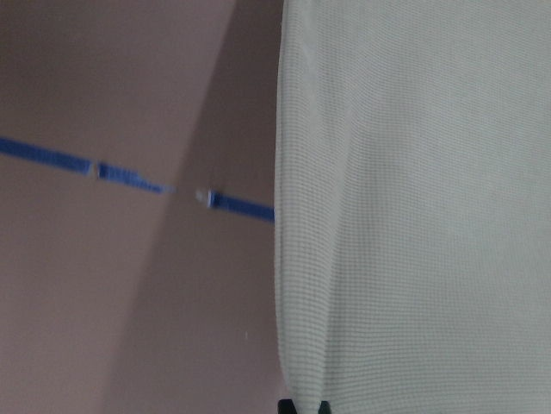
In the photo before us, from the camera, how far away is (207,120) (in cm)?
26.0

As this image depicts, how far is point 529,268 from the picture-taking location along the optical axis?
0.275 m

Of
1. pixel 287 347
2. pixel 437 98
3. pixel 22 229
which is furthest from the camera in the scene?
pixel 437 98

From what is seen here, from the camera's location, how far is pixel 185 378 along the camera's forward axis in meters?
0.276

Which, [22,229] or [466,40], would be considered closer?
[22,229]

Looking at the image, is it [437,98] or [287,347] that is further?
[437,98]

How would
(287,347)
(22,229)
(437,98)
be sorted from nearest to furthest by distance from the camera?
(287,347)
(22,229)
(437,98)

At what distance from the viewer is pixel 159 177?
10.21 inches

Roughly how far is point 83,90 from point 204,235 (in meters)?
0.116

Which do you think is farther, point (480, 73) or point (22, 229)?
point (480, 73)

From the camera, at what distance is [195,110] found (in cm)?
25.8

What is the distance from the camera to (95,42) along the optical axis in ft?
0.800

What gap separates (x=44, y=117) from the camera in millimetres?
244

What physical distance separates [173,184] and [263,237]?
7.0 cm

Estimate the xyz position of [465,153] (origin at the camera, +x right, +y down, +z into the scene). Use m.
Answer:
(0.129, -0.038, 0.273)

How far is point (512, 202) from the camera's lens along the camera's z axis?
280 millimetres

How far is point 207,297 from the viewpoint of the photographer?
27.3 centimetres

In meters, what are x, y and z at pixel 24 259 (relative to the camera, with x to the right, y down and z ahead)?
(-0.158, 0.031, 0.251)

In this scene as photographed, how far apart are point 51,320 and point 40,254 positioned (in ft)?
0.142

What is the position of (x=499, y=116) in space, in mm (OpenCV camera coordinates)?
(159, -66, 284)

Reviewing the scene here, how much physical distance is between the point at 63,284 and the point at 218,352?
111 mm

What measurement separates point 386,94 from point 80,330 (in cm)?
24.9

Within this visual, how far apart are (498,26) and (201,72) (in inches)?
8.22
